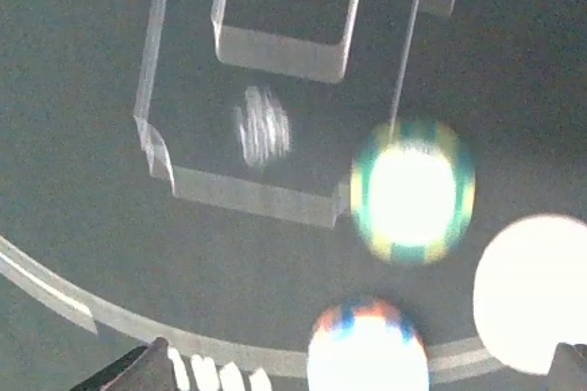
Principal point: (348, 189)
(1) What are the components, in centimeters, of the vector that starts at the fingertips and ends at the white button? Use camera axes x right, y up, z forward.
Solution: [6.5, -0.2, 8.3]
